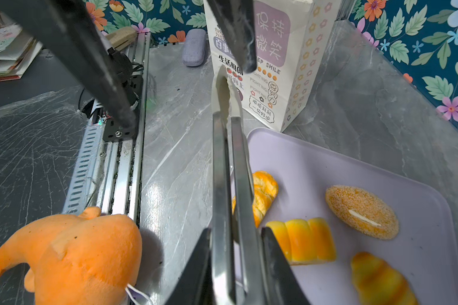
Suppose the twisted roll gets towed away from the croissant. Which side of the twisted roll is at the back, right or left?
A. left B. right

B

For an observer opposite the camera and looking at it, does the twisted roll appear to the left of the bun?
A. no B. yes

A

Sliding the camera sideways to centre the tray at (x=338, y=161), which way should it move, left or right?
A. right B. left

A

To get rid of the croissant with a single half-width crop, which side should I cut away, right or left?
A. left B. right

B

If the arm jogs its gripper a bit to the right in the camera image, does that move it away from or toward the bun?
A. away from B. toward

B

